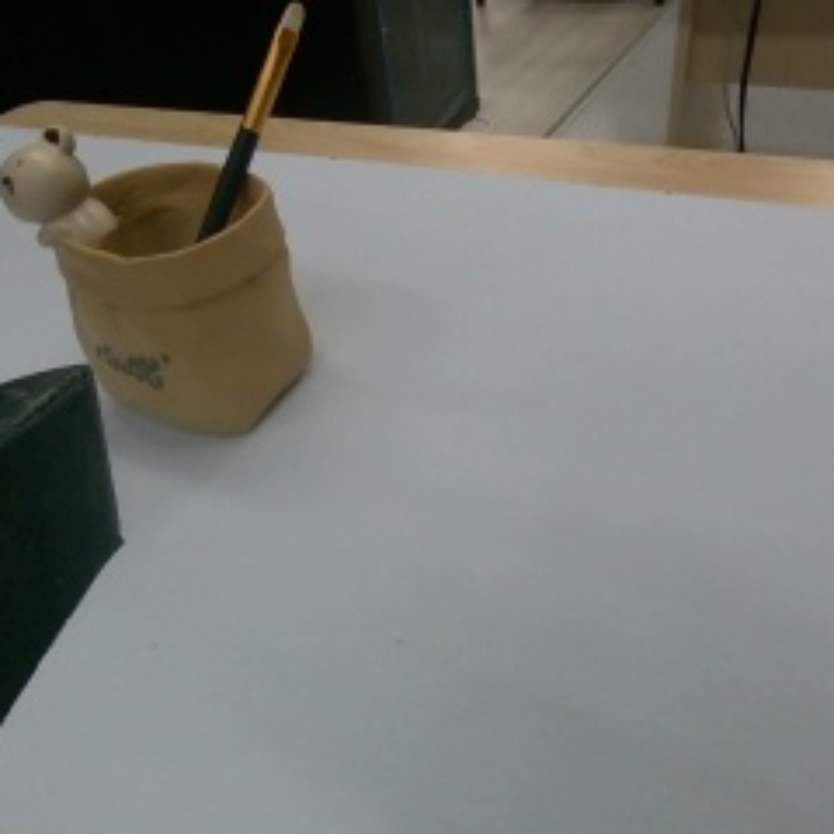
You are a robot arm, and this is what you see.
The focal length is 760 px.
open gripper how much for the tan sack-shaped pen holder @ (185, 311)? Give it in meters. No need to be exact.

Somewhere near 0.08 m.

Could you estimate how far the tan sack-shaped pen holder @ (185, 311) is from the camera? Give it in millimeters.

The tan sack-shaped pen holder @ (185, 311) sits about 240 mm away.

